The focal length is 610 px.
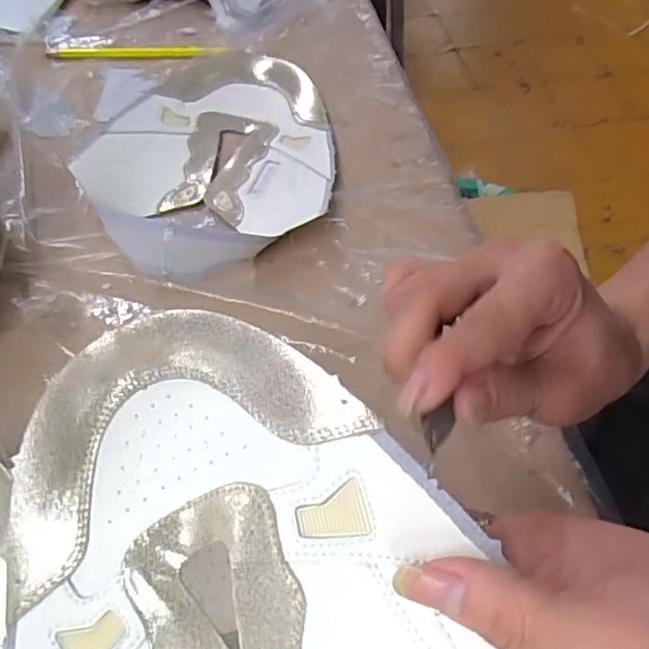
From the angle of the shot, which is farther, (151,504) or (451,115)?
(451,115)

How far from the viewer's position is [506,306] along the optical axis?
0.208 m

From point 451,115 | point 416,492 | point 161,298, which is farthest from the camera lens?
point 451,115

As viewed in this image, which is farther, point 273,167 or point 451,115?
point 451,115

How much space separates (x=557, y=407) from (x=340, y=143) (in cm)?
28.7

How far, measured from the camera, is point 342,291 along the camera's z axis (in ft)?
1.251

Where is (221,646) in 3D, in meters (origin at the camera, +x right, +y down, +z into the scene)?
(-0.034, 0.106, 0.210)

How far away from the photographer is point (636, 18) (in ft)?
5.810

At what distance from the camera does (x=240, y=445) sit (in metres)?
0.205

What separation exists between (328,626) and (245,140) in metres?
0.355

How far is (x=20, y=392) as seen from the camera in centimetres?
34.0

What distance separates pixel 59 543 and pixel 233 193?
265 mm

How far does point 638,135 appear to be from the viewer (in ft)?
4.995

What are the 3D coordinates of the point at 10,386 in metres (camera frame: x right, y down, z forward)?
(-0.177, 0.034, 0.344)

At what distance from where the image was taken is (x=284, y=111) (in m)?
0.467

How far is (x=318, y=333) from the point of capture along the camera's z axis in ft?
1.170

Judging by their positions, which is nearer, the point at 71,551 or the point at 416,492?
the point at 416,492

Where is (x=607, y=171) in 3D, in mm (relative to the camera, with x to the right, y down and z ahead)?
(685, -373, 1456)

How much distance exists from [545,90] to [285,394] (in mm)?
1708

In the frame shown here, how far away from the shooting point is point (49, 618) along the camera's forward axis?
21.1 centimetres

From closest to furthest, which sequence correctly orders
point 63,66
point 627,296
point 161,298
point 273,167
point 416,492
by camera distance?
point 416,492 < point 627,296 < point 161,298 < point 273,167 < point 63,66

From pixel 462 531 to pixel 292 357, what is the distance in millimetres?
73

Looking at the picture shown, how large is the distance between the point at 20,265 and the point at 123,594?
254mm
